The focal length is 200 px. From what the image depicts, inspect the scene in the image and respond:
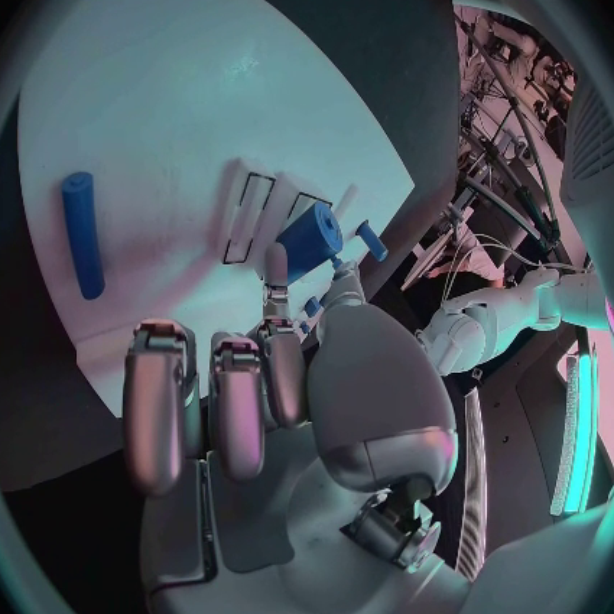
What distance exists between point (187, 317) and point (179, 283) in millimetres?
35

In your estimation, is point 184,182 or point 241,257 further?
point 241,257

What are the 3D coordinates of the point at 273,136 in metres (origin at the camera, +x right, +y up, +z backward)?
(-0.019, 0.079, -0.095)

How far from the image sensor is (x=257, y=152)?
9.6 cm

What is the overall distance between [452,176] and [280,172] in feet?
1.591

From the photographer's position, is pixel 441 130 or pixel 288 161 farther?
pixel 441 130

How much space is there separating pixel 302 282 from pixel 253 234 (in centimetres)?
12.4

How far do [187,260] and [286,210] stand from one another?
0.071 meters

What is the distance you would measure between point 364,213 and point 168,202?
0.666 feet

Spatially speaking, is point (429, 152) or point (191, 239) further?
point (429, 152)

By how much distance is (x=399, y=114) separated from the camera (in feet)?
0.453

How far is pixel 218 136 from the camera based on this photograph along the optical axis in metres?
0.077

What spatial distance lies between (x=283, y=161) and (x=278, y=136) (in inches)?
0.61

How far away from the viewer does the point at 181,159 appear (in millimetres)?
72

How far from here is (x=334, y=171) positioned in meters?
0.144

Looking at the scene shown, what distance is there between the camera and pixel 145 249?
86mm

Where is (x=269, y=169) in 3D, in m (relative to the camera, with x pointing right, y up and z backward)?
(-0.023, 0.069, -0.109)

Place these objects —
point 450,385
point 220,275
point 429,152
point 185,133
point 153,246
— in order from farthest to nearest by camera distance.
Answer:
point 450,385 → point 429,152 → point 220,275 → point 153,246 → point 185,133

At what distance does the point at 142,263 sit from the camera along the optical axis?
9.0 cm

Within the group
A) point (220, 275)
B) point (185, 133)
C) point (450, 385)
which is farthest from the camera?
point (450, 385)

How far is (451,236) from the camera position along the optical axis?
123.7 centimetres

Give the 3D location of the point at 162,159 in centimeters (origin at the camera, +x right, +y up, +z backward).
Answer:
(-6.6, 5.5, -6.5)

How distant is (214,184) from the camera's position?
0.305 feet
